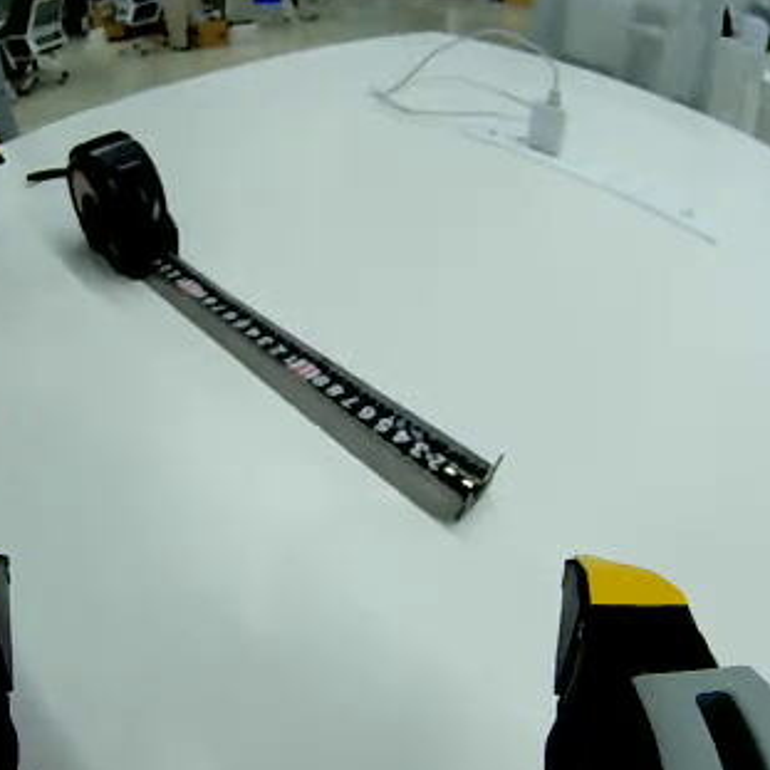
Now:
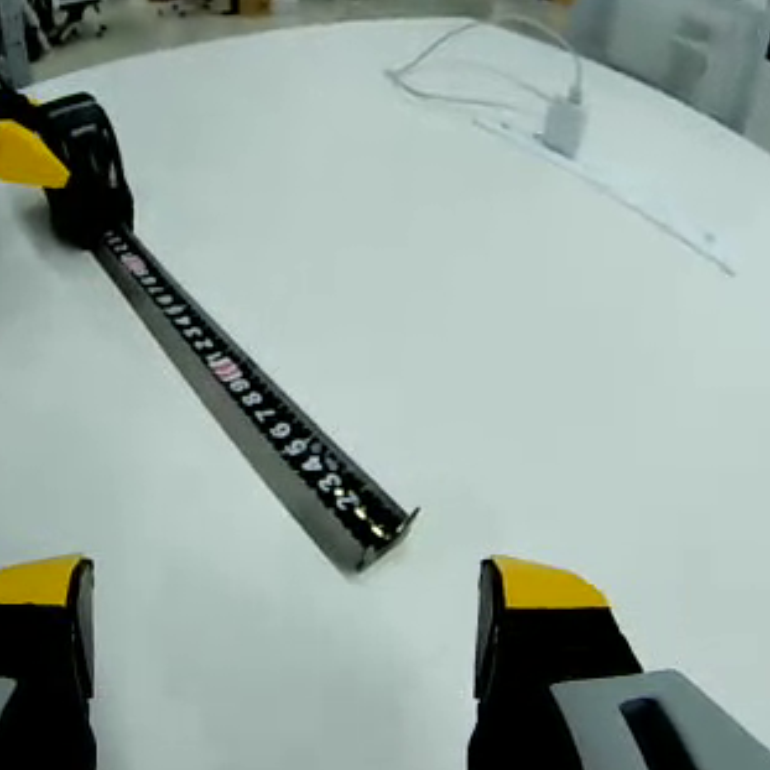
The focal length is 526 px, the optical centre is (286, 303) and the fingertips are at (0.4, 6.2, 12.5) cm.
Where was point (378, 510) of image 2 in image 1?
[465, 465]
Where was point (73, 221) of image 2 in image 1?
[124, 253]
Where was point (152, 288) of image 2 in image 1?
[215, 307]
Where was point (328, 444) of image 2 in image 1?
[411, 418]
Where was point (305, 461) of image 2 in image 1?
[394, 435]
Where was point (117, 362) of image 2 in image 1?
[193, 376]
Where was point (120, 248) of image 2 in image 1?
[172, 275]
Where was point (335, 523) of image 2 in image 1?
[432, 483]
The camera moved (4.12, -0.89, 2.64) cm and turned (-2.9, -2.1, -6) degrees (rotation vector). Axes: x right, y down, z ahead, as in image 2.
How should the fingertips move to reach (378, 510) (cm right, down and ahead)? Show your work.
Same point in image 1: (465, 465)
Lens distortion: too large to triangulate
Depth ~ 17.2 cm
Right of the camera ~ 3.2 cm
Down from the camera ~ 7.3 cm
From the fingertips = (right, down, depth) - fingertips = (3.2, 7.3, 17.2) - (0.4, 6.2, 12.5) = (2.8, 1.1, 4.7) cm
Would closing now pinch that exact spot? no
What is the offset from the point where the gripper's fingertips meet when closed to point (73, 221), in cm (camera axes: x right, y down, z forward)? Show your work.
Same point in image 1: (124, 253)
Lens distortion: too large to triangulate
Depth ~ 30.0 cm
Right of the camera ~ -13.0 cm
Down from the camera ~ -5.0 cm
From the fingertips = (right, down, depth) - fingertips = (-13.0, -5.0, 30.0) - (0.4, 6.2, 12.5) = (-13.4, -11.2, 17.5) cm
Would closing now pinch that exact spot? no
